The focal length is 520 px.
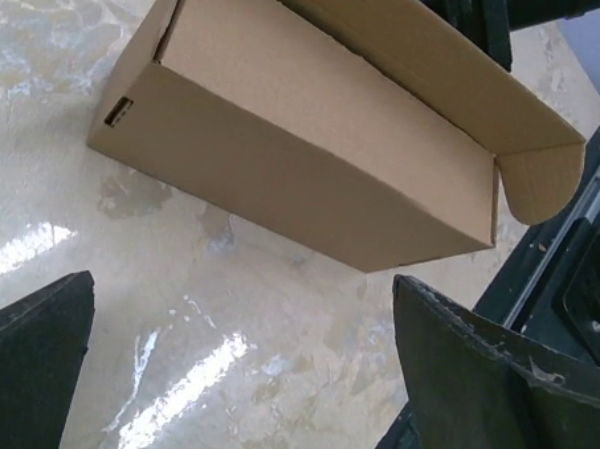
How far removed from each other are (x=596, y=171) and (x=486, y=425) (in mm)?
566

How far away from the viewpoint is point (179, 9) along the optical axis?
17.3cm

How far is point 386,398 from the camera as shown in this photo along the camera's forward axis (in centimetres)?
30.4

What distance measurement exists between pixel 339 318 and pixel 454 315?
0.633ft

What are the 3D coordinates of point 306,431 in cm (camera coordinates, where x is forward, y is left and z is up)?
(26.7, -0.3, -10.5)

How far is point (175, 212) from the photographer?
0.846 ft

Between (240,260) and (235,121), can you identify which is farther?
(240,260)

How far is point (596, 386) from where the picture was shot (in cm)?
7.6

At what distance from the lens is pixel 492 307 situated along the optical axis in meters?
0.388

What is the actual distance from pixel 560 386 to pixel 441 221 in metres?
0.163

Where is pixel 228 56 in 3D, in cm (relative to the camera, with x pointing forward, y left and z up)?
(18.1, 2.6, 6.0)

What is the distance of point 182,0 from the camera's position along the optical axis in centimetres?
17.4

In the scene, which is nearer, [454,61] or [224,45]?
[224,45]

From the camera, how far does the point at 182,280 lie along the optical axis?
25.0 cm

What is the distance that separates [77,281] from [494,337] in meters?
0.101

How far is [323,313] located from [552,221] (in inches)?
11.40

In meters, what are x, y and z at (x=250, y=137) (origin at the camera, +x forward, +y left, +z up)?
(0.200, 0.019, 0.034)

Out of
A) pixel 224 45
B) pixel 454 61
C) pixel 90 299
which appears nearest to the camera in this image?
pixel 90 299

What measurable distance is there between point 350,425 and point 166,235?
142 millimetres

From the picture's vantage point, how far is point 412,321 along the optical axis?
13.0 centimetres

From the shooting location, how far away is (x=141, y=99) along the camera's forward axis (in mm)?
189

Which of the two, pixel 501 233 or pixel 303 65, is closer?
pixel 303 65

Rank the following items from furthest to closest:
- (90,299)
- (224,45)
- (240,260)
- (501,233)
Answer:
(501,233) → (240,260) → (224,45) → (90,299)
